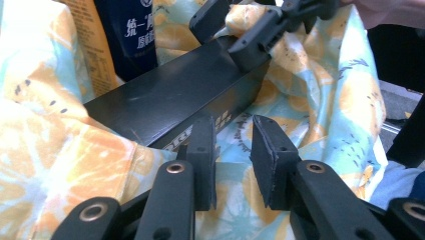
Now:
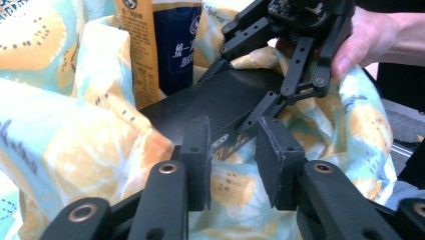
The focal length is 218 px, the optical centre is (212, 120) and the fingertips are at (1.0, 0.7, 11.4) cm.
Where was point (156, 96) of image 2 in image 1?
[114, 84]
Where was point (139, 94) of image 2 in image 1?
[96, 83]
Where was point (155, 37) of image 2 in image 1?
[97, 11]
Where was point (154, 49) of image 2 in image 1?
[100, 27]
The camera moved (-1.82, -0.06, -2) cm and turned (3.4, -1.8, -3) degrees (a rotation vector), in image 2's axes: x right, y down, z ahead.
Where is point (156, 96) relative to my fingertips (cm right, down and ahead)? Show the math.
Same point in image 1: (114, 84)
Lens distortion: small
Without the rotation = (114, 84) rotated by (-3.4, 1.8, 3) degrees = (125, 93)
Shift in x = 125 - 156 = -31 px
Pixels from centre = 125 - 212 = -87 px
Depth = (focal length · move right - pixels from centre · move ahead) / shift = (218 · (-1.82) - (-87) · (-2)) / (-31) = (-396.76 - 174) / (-31) = -570.76 / (-31) = 18.4 cm
Right of the camera = (x - centre x) · depth / focal length = (156 - 212) · 18.4 / 218 = -4.7 cm
Down from the camera = (y - centre y) · depth / focal length = (96 - 120) · 18.4 / 218 = -2.0 cm
Offset = (right, down, depth) - fingertips = (-4.7, -2.0, 18.4) - (1.0, 0.7, 11.4) = (-5.7, -2.7, 7.0) cm
Would closing now pinch that exact spot? no
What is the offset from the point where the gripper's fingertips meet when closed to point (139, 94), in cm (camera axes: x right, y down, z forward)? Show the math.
Same point in image 1: (96, 83)
Lens distortion: small
Without the rotation = (96, 83) rotated by (-3.4, 1.8, 3) degrees = (107, 91)
Shift in x = 107 - 139 = -32 px
Pixels from centre = 107 - 212 = -105 px
Depth = (focal length · move right - pixels from centre · move ahead) / shift = (218 · (-1.82) - (-105) · (-2)) / (-32) = (-396.76 - 210) / (-32) = -606.76 / (-32) = 19.0 cm
Right of the camera = (x - centre x) · depth / focal length = (139 - 212) · 19.0 / 218 = -6.4 cm
Down from the camera = (y - centre y) · depth / focal length = (94 - 120) · 19.0 / 218 = -2.3 cm
Offset = (right, down, depth) - fingertips = (-6.4, -2.3, 19.0) - (1.0, 0.7, 11.4) = (-7.4, -3.0, 7.6) cm
Would closing now pinch that exact spot? no
